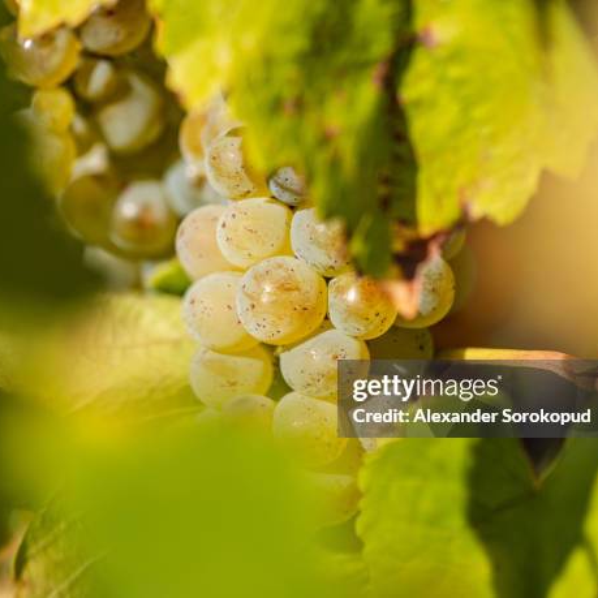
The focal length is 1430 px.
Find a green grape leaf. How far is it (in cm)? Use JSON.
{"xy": [89, 357], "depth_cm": 25.7}
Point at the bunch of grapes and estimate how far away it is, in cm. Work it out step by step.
Pixel: (285, 305)
Endpoints: (203, 110), (356, 504)
Span in the image = √((356 − 203)² + (504 − 110)²) = 423 px
True span ≈ 6.8 cm
Depth = focal length × true span / span in the image = 1430 × 6.8 / 423 = 23.0 cm
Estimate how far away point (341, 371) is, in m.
0.228
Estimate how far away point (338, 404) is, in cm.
23.1
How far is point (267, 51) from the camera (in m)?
0.201
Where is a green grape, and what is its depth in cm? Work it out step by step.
Pixel: (282, 300)
Endpoints: (239, 313), (326, 288)
Span in the image = √((326 − 239)² + (313 − 288)²) = 91 px
True span ≈ 1.4 cm
Depth = focal length × true span / span in the image = 1430 × 1.4 / 91 = 22.0 cm
